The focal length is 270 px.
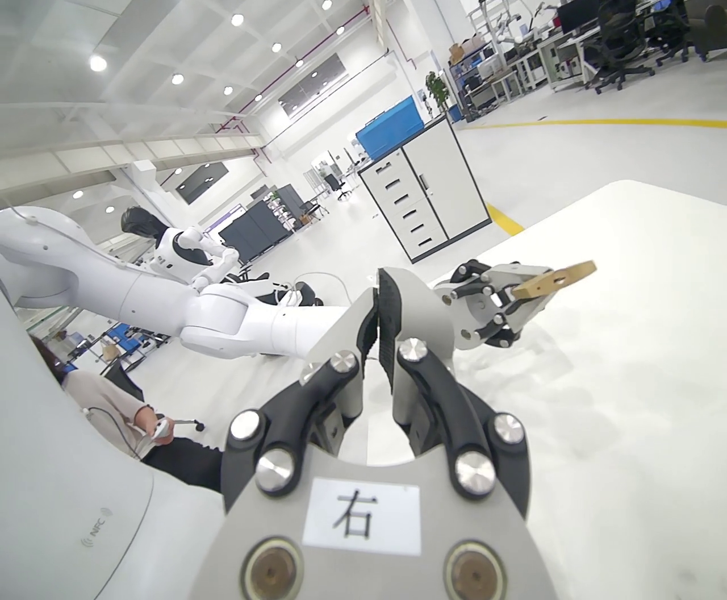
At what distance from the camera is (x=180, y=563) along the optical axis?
267 millimetres

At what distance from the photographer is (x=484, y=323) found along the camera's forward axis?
25.3 centimetres

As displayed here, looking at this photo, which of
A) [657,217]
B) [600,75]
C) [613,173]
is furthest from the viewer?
[600,75]

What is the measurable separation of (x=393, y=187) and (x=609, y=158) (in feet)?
5.452

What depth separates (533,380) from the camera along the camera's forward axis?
322mm

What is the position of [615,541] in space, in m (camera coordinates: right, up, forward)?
(0.182, -0.195, 0.181)

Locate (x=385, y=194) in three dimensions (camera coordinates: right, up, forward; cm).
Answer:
(10.2, 69.5, 208.4)

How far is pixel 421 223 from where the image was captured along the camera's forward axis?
2.200 meters

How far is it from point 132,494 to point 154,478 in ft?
0.160

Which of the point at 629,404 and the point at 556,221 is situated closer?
the point at 629,404

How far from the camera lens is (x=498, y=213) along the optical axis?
7.727 ft

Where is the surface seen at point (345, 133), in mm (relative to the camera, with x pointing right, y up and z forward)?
(-622, 3500, 6215)

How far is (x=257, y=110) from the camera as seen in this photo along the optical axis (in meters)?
6.092

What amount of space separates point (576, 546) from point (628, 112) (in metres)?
3.645

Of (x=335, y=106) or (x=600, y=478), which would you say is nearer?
(x=600, y=478)

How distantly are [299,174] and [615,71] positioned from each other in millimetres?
5738

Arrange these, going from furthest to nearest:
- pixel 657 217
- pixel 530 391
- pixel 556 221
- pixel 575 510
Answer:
pixel 556 221 > pixel 657 217 > pixel 530 391 > pixel 575 510

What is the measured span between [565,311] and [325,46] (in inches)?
304.56

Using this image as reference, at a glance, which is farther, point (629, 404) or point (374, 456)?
point (374, 456)

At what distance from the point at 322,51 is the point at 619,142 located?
20.765 feet

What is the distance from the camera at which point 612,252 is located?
394 mm

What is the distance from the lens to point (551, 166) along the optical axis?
2.487 m

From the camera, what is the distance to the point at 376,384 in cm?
48.2
